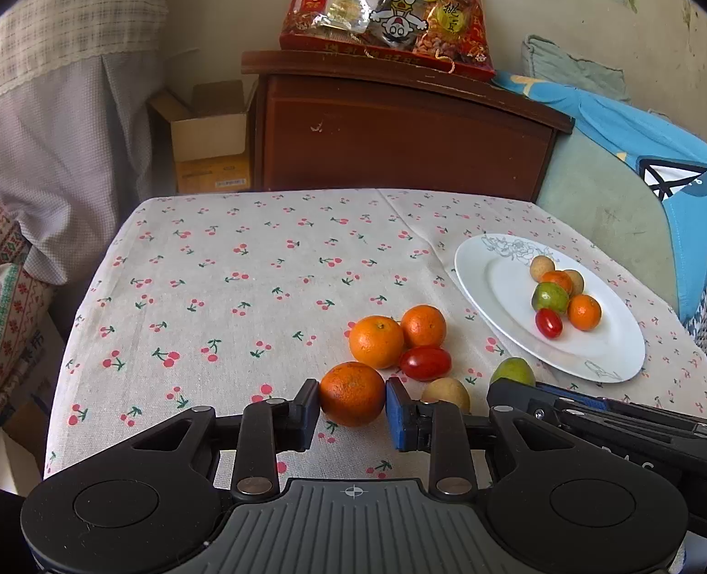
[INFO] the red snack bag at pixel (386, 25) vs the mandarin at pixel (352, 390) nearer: the mandarin
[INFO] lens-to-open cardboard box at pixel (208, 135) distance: 0.453 metres
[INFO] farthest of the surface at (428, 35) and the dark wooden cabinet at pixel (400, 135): the surface at (428, 35)
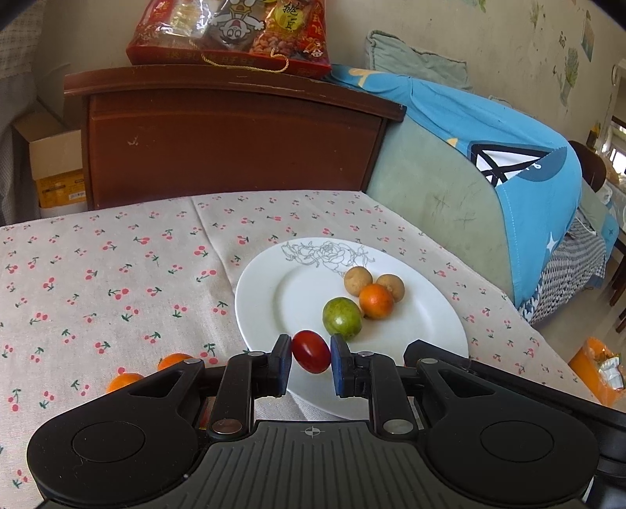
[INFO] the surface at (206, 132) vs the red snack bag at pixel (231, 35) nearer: the surface at (206, 132)
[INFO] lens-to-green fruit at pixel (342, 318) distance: 0.204 metres
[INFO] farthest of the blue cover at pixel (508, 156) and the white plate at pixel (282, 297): the blue cover
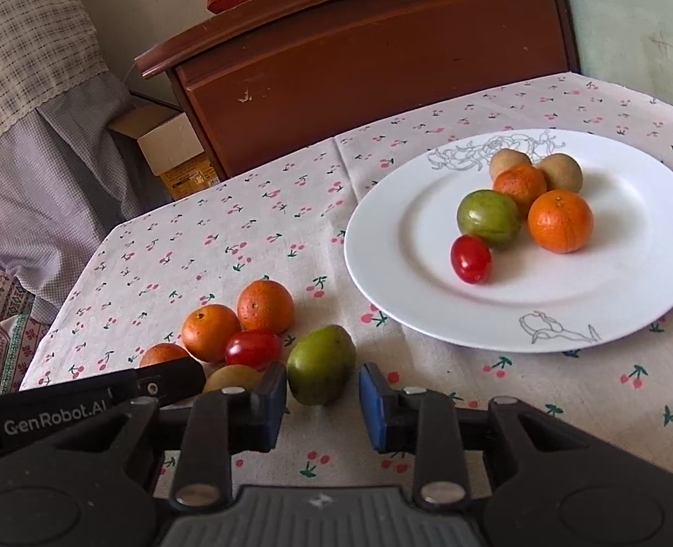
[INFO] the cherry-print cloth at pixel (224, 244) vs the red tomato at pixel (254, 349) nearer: the red tomato
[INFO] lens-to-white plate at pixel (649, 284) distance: 0.138 metres
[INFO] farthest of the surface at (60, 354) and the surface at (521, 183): the surface at (60, 354)
